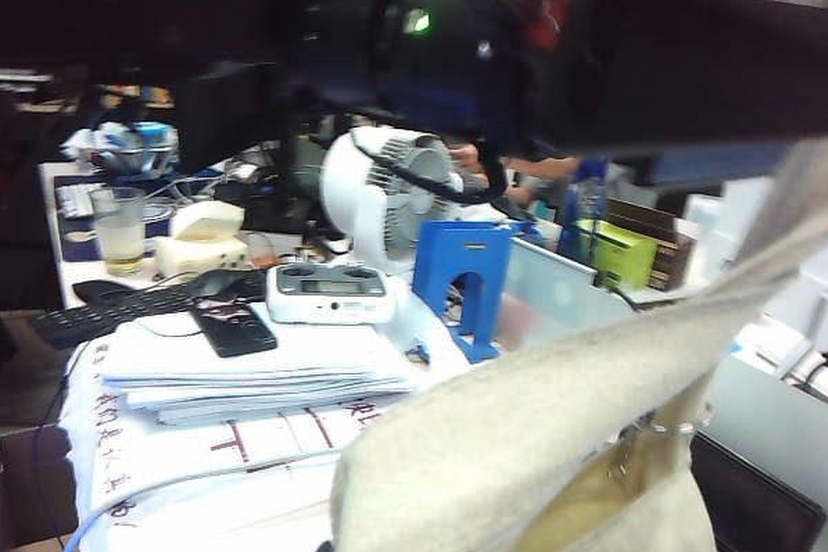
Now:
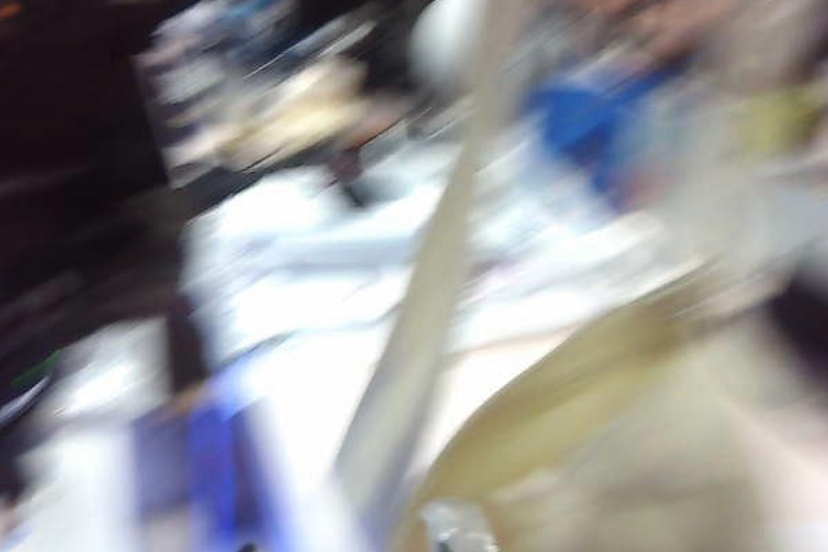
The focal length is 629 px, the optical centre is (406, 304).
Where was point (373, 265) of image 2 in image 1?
[248, 412]
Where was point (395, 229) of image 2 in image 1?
[271, 376]
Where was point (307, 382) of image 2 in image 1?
[168, 547]
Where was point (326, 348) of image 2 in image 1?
[192, 507]
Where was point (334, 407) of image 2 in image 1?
out of view
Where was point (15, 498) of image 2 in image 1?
out of view
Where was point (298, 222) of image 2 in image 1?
[169, 369]
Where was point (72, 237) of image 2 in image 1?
out of view
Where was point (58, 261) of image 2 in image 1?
out of view
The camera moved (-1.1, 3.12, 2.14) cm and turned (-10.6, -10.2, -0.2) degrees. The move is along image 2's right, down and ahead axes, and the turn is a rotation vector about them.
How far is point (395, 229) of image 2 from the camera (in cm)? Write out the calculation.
In image 1: (271, 376)
Lens distortion: small
With the camera's turn undone = (271, 376) rotated by (10.6, 10.2, 0.2) degrees = (386, 258)
Parallax in y = 258 - 229 = 29 px
Pixels from centre = 258 - 304 = -46 px
Depth = (focal length · move down - pixels from centre · move ahead) / parallax = (629 · 3.12 - (-46) · 2.14) / 29 = (1962.48 - (-98.44)) / 29 = 2060.92 / 29 = 71.1 cm
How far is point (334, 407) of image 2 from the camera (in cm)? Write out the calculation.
In image 1: out of view, so can't triangulate
Estimated depth ≈ 57.7 cm
